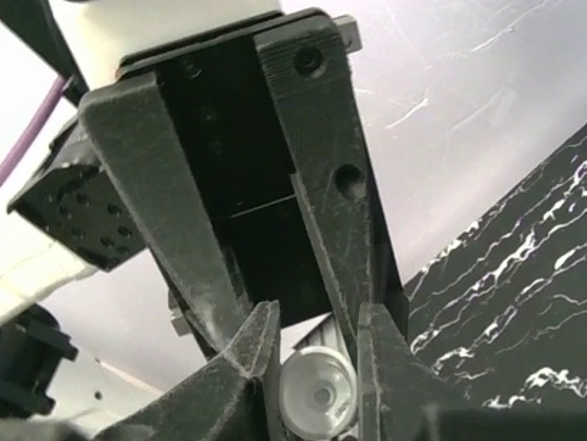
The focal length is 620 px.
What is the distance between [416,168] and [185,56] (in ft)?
2.006

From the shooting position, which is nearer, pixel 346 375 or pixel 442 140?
pixel 346 375

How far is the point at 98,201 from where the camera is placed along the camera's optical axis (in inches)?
11.39

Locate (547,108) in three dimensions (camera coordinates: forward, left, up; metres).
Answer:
(0.718, -0.303, 0.134)

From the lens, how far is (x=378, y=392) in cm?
8.7

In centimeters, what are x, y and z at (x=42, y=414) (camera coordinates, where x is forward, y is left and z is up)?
(46.9, 18.2, -14.2)

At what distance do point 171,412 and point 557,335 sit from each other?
0.536m

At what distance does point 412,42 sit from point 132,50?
1.794 feet

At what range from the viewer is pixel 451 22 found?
0.665 metres

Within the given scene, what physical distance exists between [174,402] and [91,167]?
8.43 inches

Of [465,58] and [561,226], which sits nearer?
[561,226]

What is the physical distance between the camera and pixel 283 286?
0.206 m

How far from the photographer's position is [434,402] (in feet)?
0.257

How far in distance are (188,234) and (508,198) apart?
617mm

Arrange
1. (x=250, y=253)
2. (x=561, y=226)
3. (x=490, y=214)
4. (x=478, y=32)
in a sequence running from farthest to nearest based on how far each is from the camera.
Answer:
(x=490, y=214)
(x=478, y=32)
(x=561, y=226)
(x=250, y=253)

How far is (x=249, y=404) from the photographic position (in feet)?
0.285

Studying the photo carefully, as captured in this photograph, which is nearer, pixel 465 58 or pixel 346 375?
pixel 346 375

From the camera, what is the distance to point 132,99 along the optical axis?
16.1 centimetres

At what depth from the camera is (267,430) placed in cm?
8.7

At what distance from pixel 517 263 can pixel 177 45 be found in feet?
1.786

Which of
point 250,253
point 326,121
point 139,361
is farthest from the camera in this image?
point 139,361

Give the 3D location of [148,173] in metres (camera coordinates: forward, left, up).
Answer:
(0.166, 0.037, 0.012)

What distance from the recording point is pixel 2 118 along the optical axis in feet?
2.326
